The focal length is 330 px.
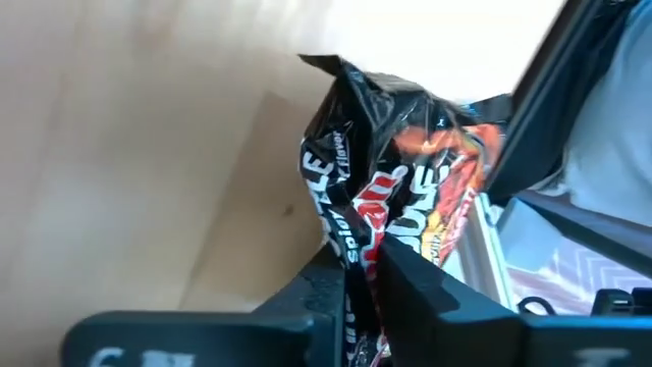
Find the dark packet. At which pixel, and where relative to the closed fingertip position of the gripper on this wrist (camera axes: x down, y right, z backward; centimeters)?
(350, 254), offset (-0.2, -0.5, 2.6)

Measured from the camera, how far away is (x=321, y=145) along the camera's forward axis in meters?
0.084

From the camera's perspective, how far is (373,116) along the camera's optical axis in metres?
0.083

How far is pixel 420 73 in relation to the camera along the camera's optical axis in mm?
136

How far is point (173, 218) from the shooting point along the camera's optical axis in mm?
102

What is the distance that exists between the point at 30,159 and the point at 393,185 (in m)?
0.087

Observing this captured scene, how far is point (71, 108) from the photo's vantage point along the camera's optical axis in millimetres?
75

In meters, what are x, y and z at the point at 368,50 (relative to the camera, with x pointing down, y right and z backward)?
(-0.048, 0.014, -0.116)

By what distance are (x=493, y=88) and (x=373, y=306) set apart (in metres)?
0.139

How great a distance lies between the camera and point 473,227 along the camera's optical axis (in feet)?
0.657

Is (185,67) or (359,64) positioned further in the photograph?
(359,64)

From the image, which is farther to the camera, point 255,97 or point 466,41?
point 466,41

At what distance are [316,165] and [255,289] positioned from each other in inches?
3.03

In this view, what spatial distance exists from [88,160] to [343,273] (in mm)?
69

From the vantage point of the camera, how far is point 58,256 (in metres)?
0.088

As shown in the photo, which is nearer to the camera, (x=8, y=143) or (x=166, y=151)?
(x=8, y=143)

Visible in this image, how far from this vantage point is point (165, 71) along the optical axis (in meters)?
0.083

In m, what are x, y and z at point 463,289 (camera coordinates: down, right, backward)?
(0.021, 0.028, -0.068)
